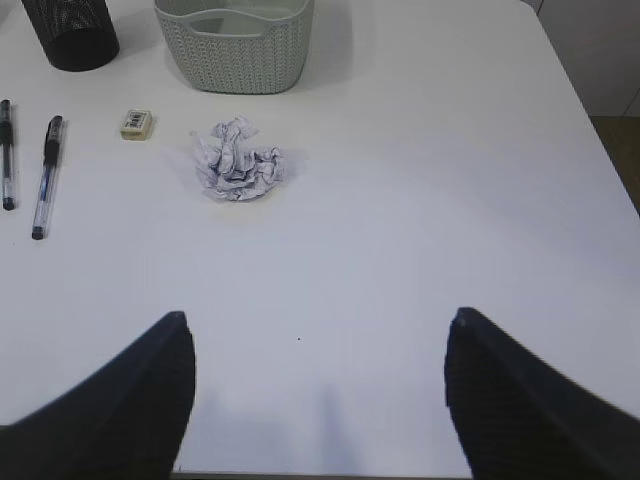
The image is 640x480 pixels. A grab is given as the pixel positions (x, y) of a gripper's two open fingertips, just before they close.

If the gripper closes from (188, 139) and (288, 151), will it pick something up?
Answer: Yes

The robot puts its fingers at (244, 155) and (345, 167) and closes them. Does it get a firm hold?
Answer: No

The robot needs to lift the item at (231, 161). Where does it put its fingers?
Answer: [[181, 160], [270, 138]]

